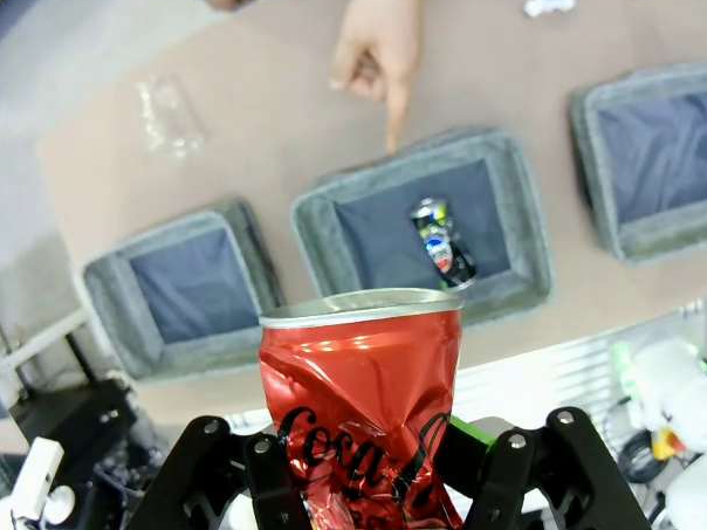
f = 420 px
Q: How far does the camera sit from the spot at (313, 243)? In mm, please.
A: 542 mm.
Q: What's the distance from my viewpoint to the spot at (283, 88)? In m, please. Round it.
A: 0.54 m.
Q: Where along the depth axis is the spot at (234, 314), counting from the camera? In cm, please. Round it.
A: 65 cm.
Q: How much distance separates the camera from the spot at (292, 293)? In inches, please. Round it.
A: 25 in.
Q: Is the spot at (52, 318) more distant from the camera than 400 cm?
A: No.
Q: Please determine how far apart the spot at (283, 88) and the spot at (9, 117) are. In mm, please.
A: 2031 mm.
